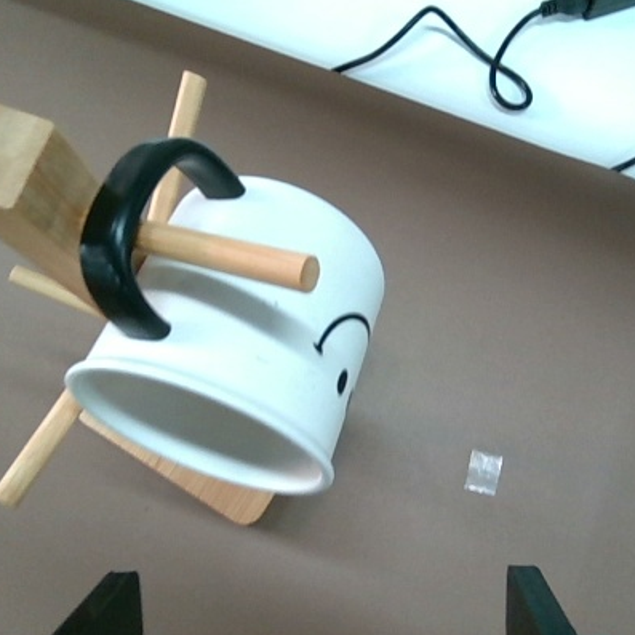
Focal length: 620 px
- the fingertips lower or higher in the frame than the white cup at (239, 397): lower
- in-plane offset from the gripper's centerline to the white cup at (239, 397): left 0.026 m and up 0.047 m
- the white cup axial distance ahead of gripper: 0.016 m
